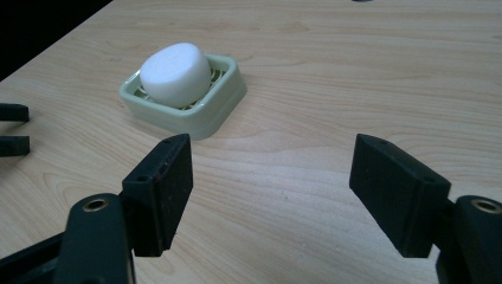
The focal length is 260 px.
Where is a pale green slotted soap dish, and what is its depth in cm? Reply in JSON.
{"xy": [195, 120], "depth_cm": 22.4}
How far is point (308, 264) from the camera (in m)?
0.156
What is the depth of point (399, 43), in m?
0.255
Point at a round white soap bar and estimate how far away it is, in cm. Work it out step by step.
Position in the image: (174, 71)
Opposite edges: (145, 91), (208, 60)
Apparent span = √((208 − 145)² + (91 − 60)²) = 70 px
Physical span ≈ 6.5 cm
Distance from the camera = focal length × physical span ÷ apparent span = 260 × 6.5 ÷ 70 = 24.1 cm
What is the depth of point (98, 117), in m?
0.309
